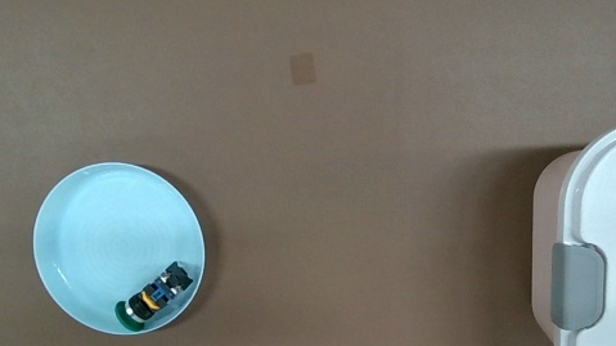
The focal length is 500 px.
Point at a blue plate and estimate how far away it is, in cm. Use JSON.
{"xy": [115, 223], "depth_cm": 53.8}
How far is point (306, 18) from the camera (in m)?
0.488
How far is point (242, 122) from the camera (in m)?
0.510
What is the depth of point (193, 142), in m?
0.517
